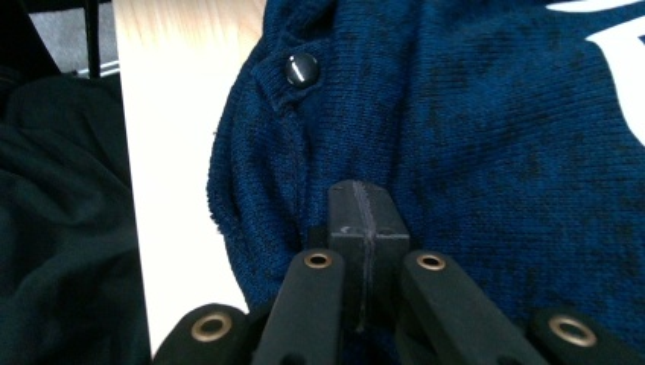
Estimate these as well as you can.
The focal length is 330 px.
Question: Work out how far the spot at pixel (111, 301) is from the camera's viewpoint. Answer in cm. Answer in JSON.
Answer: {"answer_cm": 19.2}

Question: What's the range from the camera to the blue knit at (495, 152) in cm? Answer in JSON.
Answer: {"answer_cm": 12.4}

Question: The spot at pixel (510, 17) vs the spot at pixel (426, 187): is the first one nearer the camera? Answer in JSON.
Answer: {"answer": false}

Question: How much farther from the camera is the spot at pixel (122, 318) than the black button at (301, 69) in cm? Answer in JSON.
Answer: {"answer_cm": 5.1}

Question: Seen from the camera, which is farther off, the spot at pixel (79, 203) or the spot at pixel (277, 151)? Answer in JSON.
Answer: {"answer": "spot at pixel (79, 203)"}

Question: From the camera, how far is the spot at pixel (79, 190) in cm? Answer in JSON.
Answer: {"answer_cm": 22.2}

